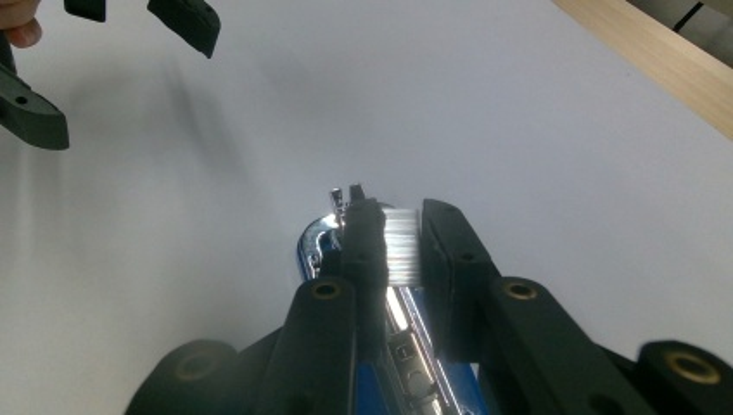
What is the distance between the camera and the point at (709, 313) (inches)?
Somewhere near 6.7 inches.
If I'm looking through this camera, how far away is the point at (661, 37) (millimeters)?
The depth is 319 millimeters.
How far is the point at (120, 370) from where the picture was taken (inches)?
It's roughly 6.4 inches from the lens.
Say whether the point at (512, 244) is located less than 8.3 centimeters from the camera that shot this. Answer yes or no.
no
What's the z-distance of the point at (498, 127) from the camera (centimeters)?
Close to 23.9 centimeters.
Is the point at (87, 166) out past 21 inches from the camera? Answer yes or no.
no
